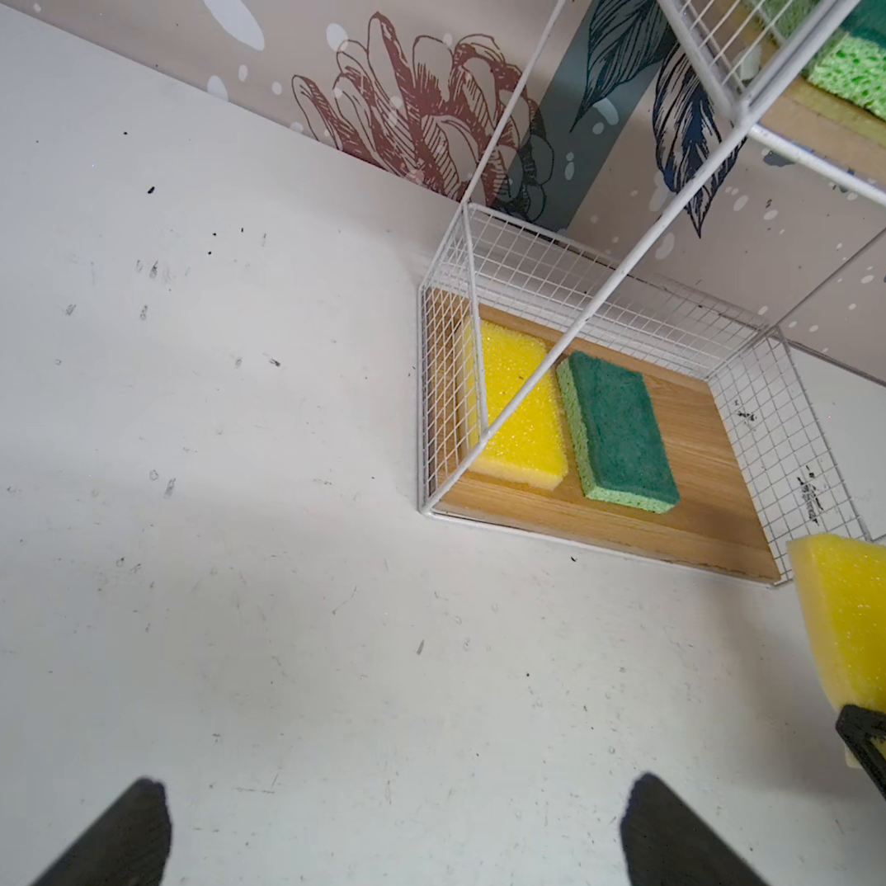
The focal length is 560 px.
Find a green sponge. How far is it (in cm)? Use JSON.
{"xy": [624, 468], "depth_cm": 39.0}
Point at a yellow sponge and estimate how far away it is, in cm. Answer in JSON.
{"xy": [855, 592], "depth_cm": 31.2}
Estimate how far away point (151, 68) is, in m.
0.498
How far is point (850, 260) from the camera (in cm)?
62.1
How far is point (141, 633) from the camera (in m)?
0.262
